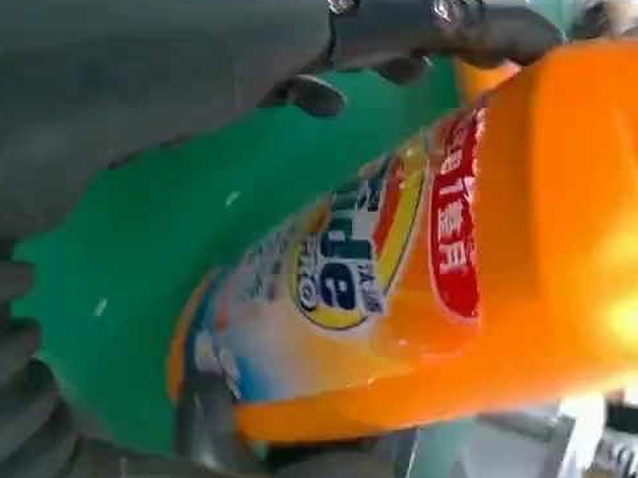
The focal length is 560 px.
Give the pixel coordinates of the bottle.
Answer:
(585, 220)

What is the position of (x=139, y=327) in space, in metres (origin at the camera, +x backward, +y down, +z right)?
(-0.294, 0.044, -0.086)

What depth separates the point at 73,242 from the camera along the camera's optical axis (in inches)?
10.37

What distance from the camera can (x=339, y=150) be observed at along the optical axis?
1.289 feet

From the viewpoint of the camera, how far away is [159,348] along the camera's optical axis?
30.4 centimetres

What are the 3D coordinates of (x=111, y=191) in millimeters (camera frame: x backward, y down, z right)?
(-273, -21, -92)

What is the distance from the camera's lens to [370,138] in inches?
16.51

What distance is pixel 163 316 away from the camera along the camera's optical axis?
11.95 inches

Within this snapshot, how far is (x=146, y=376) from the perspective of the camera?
0.300 metres

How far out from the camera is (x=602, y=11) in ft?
2.268

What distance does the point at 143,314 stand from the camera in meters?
0.295
